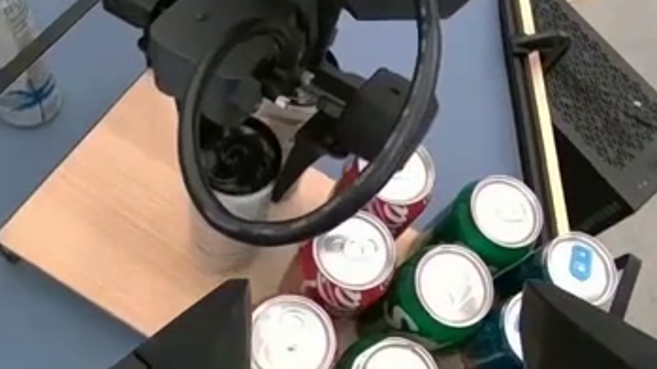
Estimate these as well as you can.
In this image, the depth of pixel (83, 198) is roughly 0.486 meters.
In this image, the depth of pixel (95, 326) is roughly 0.485 meters.
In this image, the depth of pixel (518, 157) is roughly 0.647 meters.
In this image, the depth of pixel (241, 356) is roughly 0.090 meters.
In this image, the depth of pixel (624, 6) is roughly 2.091 meters.
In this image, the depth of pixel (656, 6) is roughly 2.127 meters.
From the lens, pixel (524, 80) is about 0.683 meters away.
